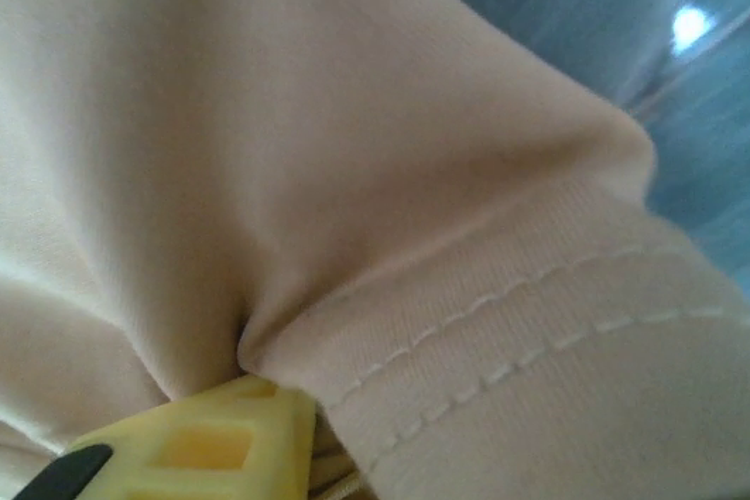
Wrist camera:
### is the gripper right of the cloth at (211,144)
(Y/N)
Y

